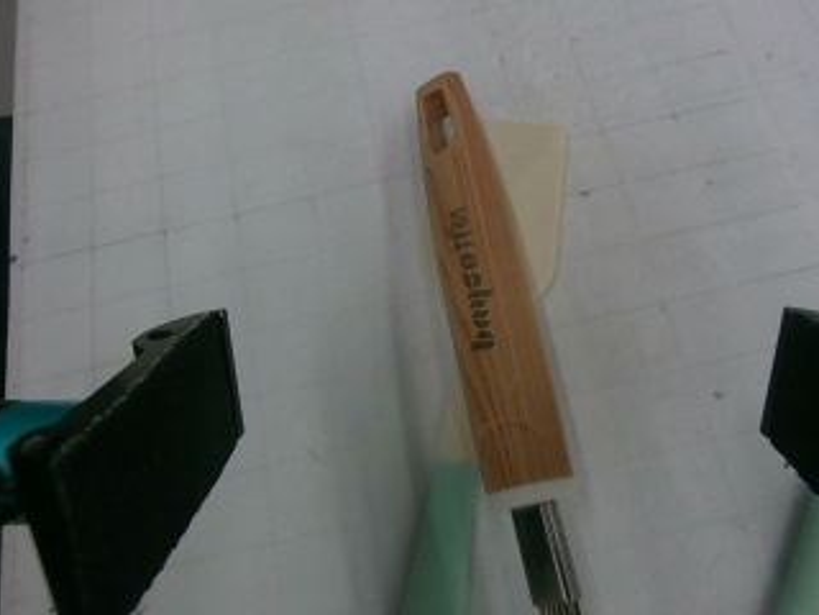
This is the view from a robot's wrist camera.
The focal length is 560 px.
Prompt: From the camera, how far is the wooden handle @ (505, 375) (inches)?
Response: ~5.0 inches

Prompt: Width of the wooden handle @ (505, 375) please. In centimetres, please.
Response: ~2.2 centimetres

